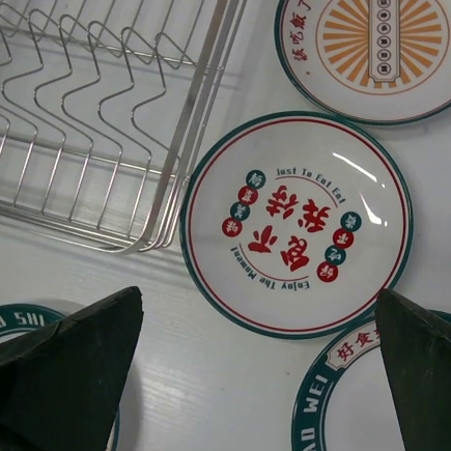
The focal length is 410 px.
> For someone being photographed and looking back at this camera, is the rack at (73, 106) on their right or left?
right
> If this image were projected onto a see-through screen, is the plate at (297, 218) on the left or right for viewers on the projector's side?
right
